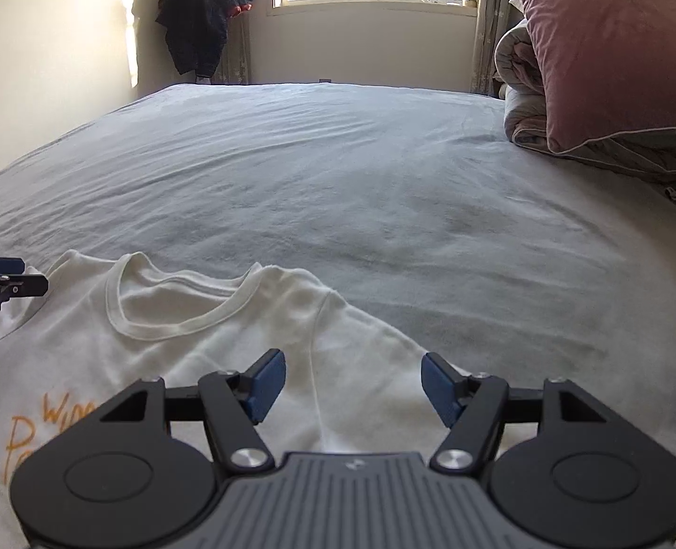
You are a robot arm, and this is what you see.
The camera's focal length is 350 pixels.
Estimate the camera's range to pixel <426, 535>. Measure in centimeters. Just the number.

3.9

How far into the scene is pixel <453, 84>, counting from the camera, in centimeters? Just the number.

193.7

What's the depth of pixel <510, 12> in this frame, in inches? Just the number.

56.0

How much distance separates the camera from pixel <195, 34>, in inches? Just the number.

69.5

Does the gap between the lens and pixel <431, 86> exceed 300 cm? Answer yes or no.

no

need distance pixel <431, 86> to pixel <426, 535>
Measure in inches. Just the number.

94.8

